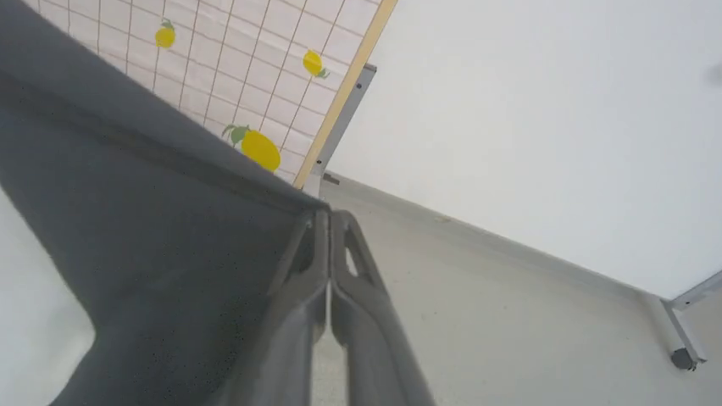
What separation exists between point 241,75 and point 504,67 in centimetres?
51.0

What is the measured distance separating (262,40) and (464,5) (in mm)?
378

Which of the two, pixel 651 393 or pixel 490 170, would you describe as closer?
pixel 490 170

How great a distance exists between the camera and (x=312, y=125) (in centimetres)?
72.9

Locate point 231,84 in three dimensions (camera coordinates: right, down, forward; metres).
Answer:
(-0.218, -0.200, 0.678)

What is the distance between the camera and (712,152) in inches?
37.72

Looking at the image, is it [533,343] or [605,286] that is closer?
[533,343]

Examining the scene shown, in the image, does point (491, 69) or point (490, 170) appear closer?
point (491, 69)

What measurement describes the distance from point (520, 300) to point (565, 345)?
0.473 ft

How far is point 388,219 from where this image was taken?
1.142 meters

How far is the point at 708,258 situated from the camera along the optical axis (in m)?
1.194

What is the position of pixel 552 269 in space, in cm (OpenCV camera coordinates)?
(56.5, 19.8, 132.0)

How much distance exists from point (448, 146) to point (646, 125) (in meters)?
0.398

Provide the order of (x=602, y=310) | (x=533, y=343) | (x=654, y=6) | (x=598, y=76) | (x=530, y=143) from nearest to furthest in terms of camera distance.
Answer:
(x=654, y=6) < (x=598, y=76) < (x=530, y=143) < (x=533, y=343) < (x=602, y=310)

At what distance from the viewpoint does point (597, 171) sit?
1.009 meters

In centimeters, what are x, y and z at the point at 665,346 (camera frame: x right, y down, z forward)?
(88.2, 41.6, 131.6)

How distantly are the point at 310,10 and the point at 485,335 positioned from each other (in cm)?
81.2

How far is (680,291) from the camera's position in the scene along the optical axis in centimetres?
129.9

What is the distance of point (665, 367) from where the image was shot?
49.04 inches

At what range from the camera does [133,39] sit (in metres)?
0.627

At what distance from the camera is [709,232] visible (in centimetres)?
112.8

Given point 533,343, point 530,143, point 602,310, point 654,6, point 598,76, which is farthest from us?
point 602,310

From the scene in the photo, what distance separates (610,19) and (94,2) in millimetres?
874
